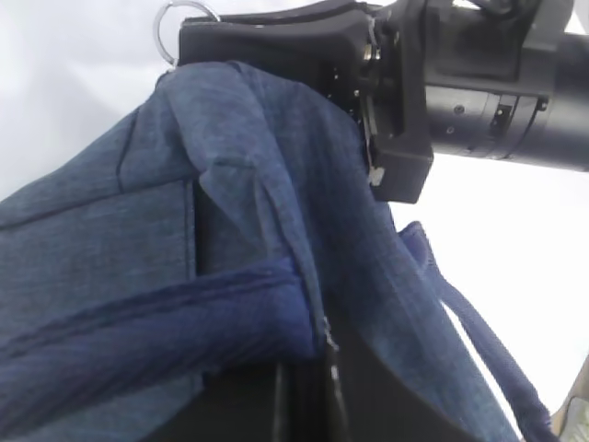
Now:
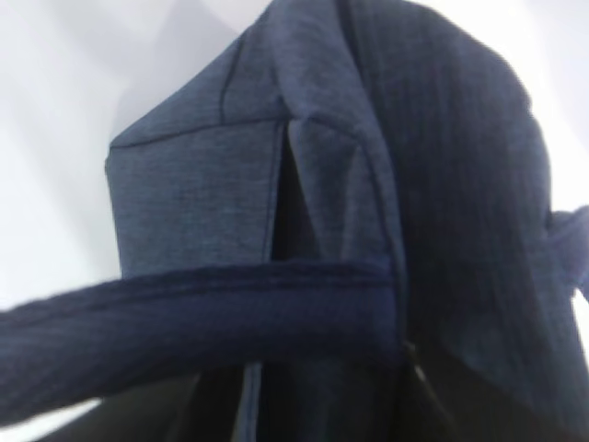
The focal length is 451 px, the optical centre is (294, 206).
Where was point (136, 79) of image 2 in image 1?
out of view
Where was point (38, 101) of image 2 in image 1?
out of view
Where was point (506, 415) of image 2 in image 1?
on the gripper
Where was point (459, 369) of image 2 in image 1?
on the gripper
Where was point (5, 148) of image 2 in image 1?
out of view
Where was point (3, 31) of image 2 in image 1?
out of view
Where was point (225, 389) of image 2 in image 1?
on the gripper
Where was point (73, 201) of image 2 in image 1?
out of view
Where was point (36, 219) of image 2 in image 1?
out of view
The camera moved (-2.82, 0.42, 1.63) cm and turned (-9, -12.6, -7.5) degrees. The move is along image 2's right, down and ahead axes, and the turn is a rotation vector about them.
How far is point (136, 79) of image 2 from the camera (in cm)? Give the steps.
Match in image 1: out of view, so can't triangulate
Depth by eye ≈ 19.9 cm
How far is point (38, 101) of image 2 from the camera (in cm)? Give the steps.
Match in image 1: out of view, so can't triangulate
Depth by eye ≈ 18.7 cm
